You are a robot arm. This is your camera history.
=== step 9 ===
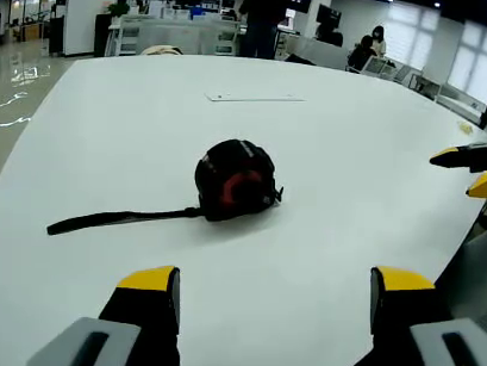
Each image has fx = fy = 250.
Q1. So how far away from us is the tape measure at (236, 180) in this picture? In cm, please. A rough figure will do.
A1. 26

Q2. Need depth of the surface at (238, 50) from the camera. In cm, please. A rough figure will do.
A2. 309

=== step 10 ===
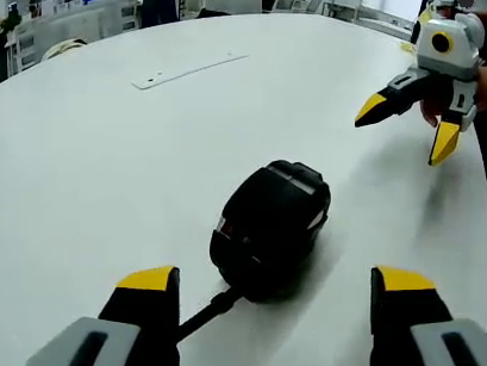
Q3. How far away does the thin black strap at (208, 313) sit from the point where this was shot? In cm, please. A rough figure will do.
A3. 16

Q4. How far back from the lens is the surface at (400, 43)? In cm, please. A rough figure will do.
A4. 113

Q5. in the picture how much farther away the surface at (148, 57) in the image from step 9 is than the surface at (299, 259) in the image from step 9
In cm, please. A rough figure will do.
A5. 66

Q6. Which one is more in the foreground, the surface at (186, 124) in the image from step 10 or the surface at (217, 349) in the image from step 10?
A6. surface at (217, 349) in the image from step 10

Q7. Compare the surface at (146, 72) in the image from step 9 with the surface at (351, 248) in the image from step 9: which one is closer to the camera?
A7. surface at (351, 248) in the image from step 9

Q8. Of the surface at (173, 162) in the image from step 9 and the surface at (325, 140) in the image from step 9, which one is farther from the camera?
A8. surface at (325, 140) in the image from step 9

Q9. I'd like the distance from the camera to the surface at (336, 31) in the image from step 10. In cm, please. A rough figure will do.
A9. 102

